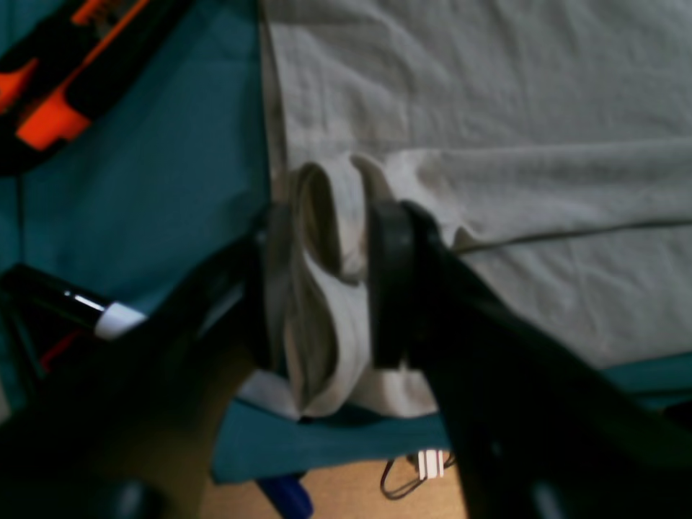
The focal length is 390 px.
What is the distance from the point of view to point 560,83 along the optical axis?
0.204m

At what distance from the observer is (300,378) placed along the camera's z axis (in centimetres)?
18.2

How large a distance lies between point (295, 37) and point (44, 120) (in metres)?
0.117

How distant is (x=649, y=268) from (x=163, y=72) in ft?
0.873

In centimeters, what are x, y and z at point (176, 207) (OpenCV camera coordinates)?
(-8.0, -2.5, 18.4)

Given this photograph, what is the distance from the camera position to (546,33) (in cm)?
20.3

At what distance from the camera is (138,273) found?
0.598 ft

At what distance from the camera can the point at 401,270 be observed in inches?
3.29

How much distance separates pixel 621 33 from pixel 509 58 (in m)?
0.065

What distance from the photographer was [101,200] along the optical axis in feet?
0.594

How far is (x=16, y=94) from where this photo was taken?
0.163m

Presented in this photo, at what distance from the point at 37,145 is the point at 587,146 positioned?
0.857 feet

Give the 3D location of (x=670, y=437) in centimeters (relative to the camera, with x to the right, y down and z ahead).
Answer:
(4.0, 2.2, 4.8)

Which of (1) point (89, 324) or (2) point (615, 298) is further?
(2) point (615, 298)

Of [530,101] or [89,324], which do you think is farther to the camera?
[530,101]

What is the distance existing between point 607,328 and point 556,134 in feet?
0.346

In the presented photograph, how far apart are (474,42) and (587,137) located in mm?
77

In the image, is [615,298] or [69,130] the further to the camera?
[615,298]

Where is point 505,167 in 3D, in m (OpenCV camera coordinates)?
(0.081, -0.047, 0.201)

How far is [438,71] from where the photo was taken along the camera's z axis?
197mm

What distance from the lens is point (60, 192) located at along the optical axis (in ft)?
0.587
